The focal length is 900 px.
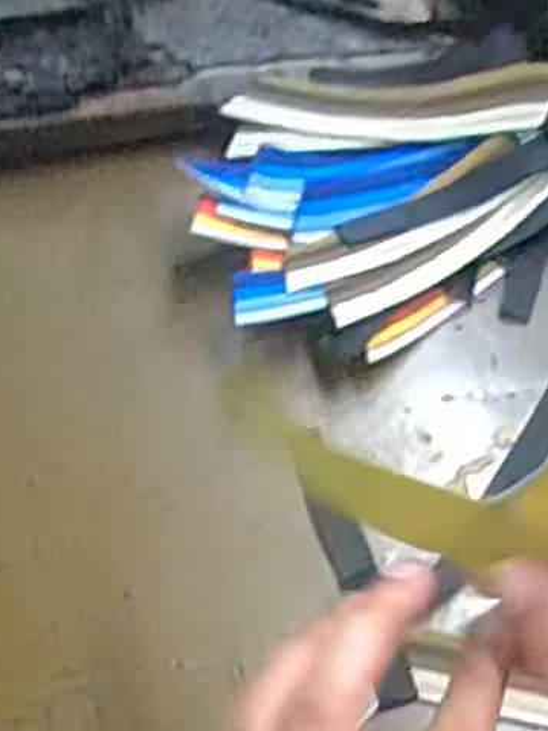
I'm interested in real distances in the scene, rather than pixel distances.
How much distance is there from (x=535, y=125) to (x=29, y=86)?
0.854 feet

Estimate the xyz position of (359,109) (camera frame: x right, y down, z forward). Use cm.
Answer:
(4.8, -13.2, 51.9)

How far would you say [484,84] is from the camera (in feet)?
1.655

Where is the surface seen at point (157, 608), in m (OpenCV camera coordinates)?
(-0.049, 0.103, 0.379)

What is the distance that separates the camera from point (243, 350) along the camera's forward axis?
457mm

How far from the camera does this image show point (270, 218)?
478 millimetres

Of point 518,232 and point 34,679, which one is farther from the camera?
point 518,232

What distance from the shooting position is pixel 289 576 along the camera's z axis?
1.230 ft

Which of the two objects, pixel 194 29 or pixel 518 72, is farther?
pixel 194 29

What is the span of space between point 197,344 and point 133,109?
0.142 meters

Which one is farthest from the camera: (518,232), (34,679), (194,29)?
(194,29)

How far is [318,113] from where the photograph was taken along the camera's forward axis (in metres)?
0.521

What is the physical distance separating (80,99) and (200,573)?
26.7 cm

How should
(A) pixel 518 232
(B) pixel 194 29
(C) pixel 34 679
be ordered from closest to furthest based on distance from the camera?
(C) pixel 34 679 < (A) pixel 518 232 < (B) pixel 194 29

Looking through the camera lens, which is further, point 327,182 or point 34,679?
point 327,182

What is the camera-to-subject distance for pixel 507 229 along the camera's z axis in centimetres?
48.5

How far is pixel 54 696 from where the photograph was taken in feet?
1.173

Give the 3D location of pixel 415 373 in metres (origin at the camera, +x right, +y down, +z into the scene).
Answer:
(0.071, 0.005, 0.452)

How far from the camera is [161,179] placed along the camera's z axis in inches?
20.18

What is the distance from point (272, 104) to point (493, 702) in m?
0.384

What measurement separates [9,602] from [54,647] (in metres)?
0.029

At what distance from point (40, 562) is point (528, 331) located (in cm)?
26.2

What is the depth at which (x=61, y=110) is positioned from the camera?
522 millimetres
